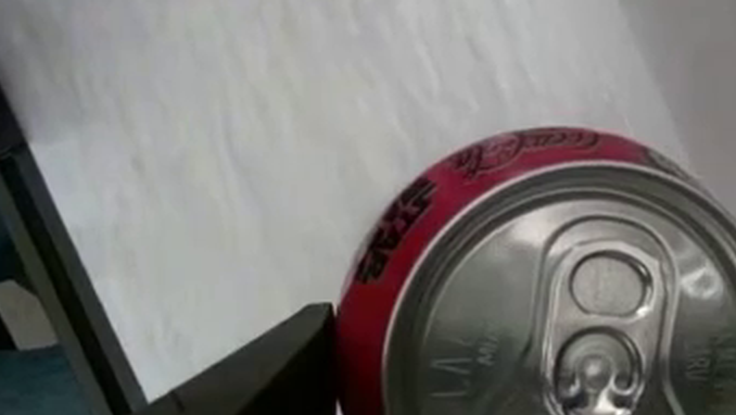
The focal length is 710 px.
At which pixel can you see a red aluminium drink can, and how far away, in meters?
(561, 366), 0.088 meters

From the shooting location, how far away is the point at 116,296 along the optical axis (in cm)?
24.8

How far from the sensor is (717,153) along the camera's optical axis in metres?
0.199

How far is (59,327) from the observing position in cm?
24.9

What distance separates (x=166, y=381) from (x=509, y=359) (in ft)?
0.585

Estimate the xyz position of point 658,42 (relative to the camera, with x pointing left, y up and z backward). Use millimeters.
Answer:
(-87, 50, -204)

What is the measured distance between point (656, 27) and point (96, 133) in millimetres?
181

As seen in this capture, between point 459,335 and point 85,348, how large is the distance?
0.619ft

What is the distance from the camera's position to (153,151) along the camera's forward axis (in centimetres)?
24.6

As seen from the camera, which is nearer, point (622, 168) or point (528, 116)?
point (622, 168)

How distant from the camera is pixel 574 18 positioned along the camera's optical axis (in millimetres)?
211

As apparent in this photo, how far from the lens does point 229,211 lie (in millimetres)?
239

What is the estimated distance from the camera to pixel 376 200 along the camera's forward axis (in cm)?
22.7

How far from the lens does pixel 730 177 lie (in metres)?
0.198

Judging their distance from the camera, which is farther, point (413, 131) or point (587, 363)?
point (413, 131)

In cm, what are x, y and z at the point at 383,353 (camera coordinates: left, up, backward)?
(-0.2, -1.8, -9.1)

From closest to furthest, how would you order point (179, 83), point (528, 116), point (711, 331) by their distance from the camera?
point (711, 331) < point (528, 116) < point (179, 83)

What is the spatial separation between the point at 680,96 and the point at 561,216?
0.452 ft
